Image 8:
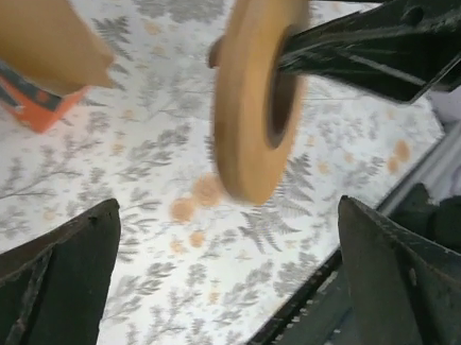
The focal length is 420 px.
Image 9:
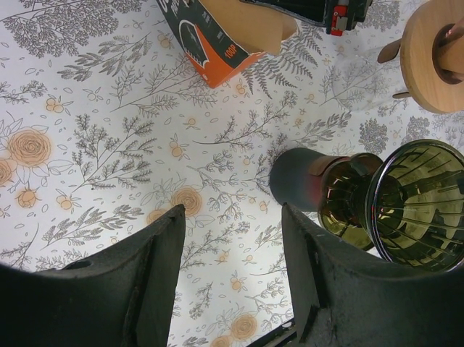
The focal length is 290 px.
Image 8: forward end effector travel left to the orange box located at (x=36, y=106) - 16.7 centimeters
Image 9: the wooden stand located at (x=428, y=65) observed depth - 28.4 centimeters
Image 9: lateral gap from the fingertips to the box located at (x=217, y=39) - left by 1.3 centimeters
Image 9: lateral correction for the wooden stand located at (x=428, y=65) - right
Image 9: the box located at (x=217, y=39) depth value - 24.6 centimeters
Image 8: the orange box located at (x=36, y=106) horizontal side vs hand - left
